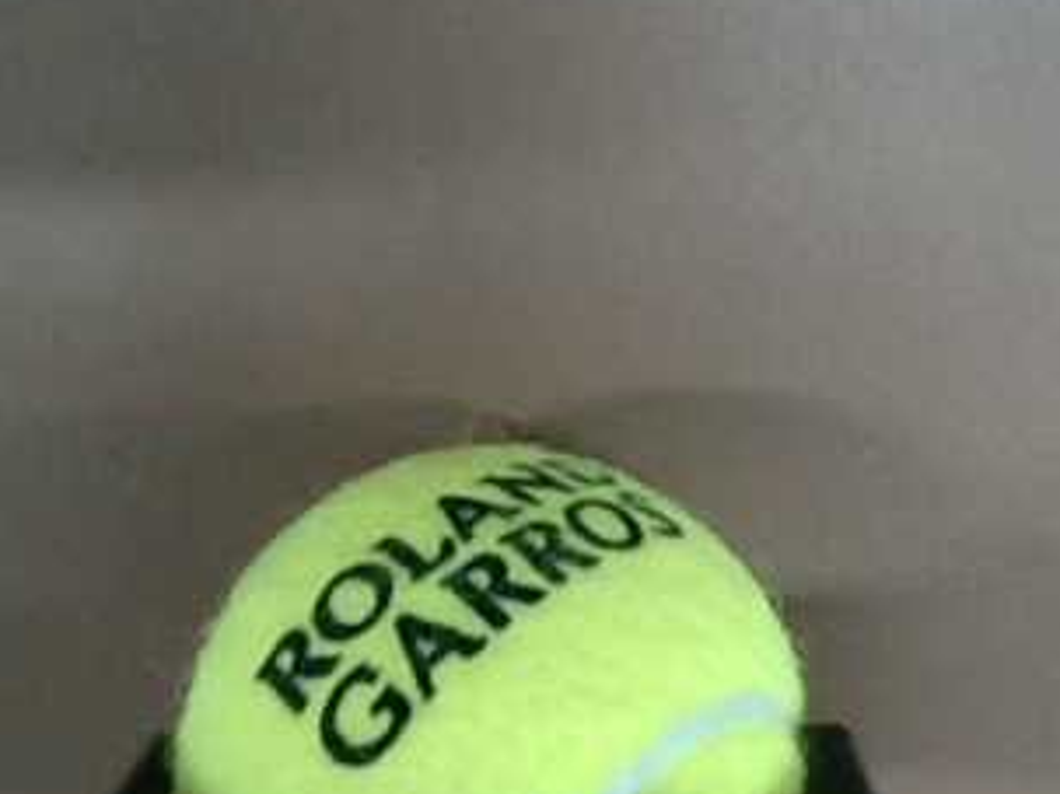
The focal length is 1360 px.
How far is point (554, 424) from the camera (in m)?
0.17
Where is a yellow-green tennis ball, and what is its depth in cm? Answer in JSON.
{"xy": [488, 750], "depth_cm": 11.8}
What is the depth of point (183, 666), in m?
0.18
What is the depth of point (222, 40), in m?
0.15
